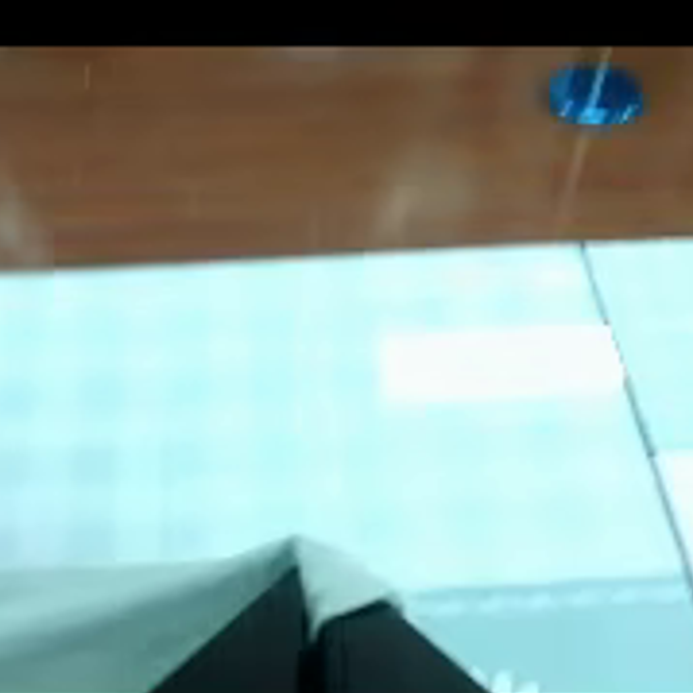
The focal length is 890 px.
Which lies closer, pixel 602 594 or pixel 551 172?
pixel 602 594

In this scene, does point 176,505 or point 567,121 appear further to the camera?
point 567,121

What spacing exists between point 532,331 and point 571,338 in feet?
0.119

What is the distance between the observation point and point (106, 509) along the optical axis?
0.716 metres

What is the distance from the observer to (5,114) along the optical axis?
39.51 inches

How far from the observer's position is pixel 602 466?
76.3cm

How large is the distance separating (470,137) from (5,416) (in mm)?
576

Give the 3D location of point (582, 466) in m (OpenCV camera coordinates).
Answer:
(0.202, 0.103, 0.762)

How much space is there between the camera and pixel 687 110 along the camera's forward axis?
1.046 meters

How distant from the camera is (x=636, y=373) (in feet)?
2.701

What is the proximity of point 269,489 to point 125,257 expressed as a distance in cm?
30.0

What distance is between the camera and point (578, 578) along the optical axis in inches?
27.44

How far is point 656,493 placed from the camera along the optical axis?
748 millimetres

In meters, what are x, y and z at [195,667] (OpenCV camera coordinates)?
(-0.024, 0.050, 0.134)

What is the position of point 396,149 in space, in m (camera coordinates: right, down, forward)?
(0.054, -0.214, 0.991)

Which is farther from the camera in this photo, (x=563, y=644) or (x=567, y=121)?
(x=567, y=121)

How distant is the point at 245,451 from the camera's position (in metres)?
0.756

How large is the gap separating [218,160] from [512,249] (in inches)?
12.90

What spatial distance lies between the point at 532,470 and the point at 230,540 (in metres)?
0.262

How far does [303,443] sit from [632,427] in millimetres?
289

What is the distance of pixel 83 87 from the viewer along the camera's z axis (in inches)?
40.81
